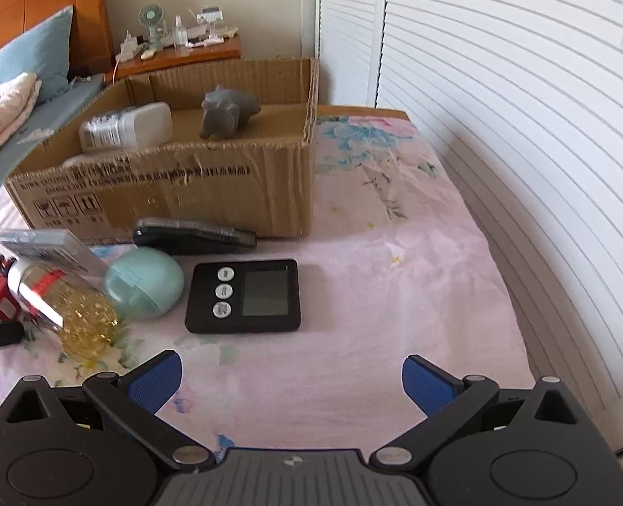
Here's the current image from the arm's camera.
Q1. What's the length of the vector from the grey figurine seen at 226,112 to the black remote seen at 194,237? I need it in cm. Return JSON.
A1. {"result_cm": 14.8}

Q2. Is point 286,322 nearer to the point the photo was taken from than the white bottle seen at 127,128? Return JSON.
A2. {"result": true}

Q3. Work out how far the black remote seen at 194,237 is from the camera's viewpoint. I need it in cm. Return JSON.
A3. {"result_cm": 21.4}

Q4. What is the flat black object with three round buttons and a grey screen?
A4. It looks like a digital timer.

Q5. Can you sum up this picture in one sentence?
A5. A robot gripper with blue pads faces a bed with a pink floral sheet, where a cardboard box and several small items are laid out beside white louvered doors.

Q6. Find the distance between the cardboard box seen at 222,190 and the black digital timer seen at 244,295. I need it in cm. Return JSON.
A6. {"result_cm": 6.7}

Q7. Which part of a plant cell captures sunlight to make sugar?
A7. The chloroplast

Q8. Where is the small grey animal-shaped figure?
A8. It is inside the open cardboard box.

